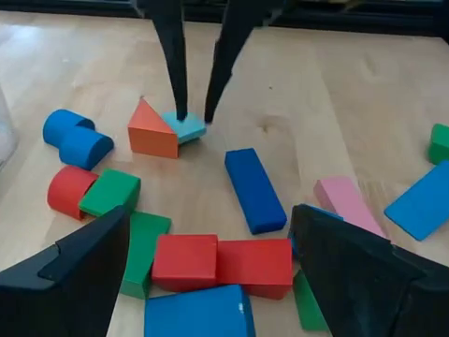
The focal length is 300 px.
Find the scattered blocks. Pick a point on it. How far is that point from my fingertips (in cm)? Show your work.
Where the fingertips would meet: pixel (209, 225), depth ≈ 11.0 cm
Scattered blocks: pixel (253, 188), depth ≈ 22.6 cm
Forward = object depth - fingertip depth = 22.6 - 11.0 = 11.6 cm
Right of the fingertips ≈ 4.4 cm
Down from the fingertips ≈ -0.7 cm
Straight-line distance = √(forward² + right² + down²) = √(11.6² + 4.4² + (-0.7)²) = 12.4 cm
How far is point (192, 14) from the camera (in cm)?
44.1
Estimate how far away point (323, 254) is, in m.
0.085
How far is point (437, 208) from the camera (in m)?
0.218
